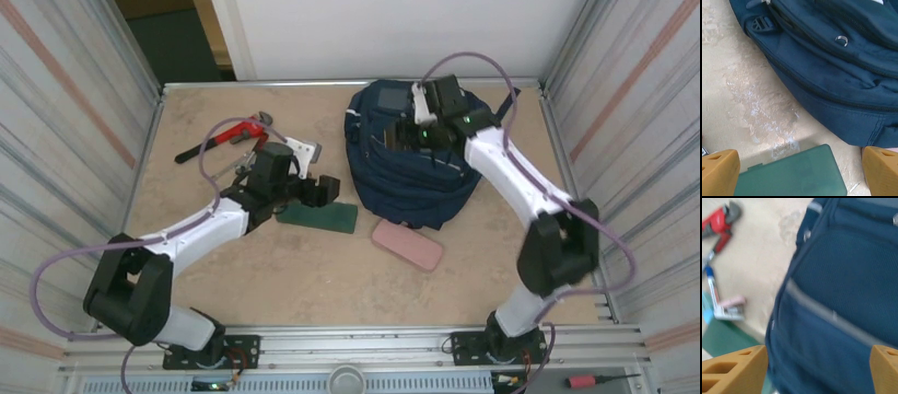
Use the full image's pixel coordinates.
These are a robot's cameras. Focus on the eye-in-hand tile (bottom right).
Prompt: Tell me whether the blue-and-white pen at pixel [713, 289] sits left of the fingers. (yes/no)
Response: Yes.

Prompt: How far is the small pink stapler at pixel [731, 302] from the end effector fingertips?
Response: About 0.305 m straight-line.

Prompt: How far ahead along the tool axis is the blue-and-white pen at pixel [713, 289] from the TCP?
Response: It's 0.269 m.

